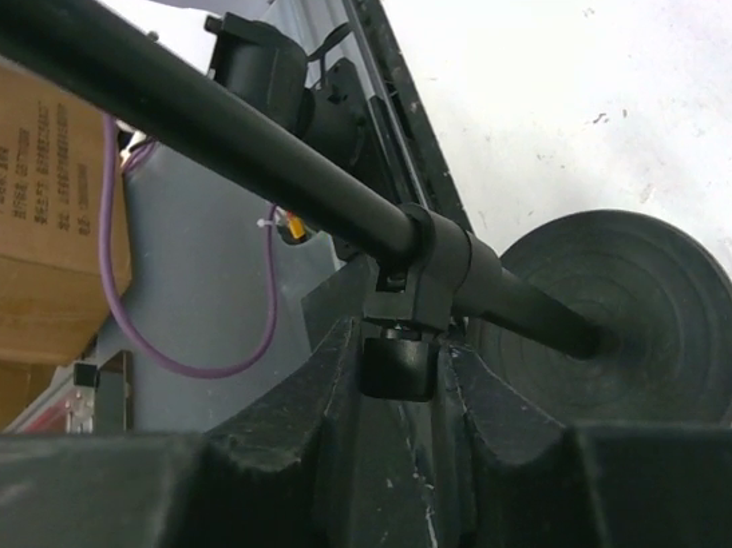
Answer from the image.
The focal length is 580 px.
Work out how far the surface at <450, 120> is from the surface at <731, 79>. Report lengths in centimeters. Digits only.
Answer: 19.8
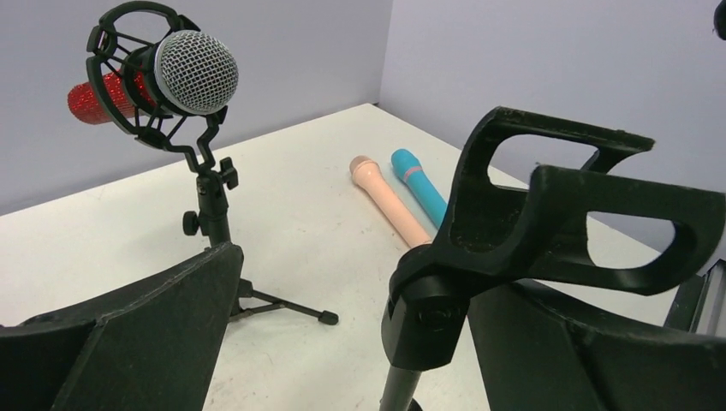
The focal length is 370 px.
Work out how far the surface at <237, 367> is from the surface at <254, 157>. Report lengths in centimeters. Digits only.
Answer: 40.7
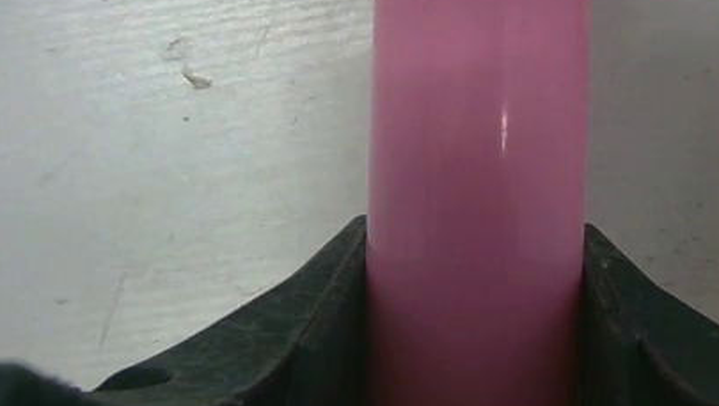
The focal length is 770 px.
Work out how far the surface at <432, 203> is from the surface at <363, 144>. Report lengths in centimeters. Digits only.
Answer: 6.1
